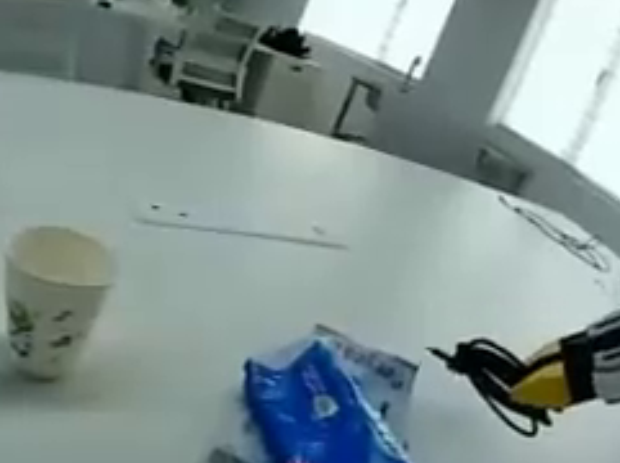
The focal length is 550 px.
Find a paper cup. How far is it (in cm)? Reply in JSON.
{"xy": [52, 297], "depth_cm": 29.9}
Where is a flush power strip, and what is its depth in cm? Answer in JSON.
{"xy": [240, 225], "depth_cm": 65.4}
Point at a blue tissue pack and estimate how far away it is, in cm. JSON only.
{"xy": [312, 430], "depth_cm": 34.8}
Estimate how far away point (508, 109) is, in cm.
272.3
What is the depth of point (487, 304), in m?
0.730
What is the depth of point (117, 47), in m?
1.145
